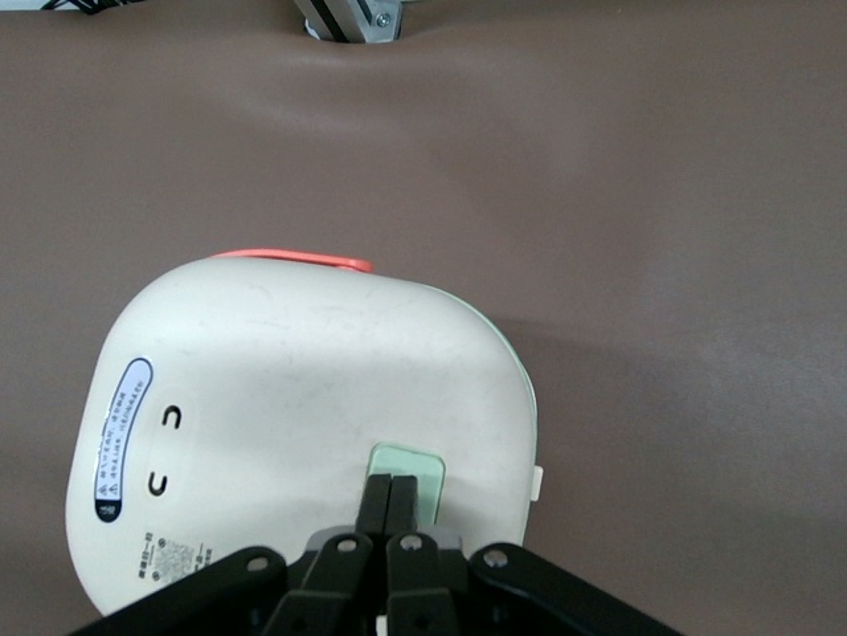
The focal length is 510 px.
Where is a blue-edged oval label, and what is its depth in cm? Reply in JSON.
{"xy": [127, 398], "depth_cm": 19.4}
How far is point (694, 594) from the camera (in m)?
0.299
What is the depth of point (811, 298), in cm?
30.7
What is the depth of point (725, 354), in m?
0.314
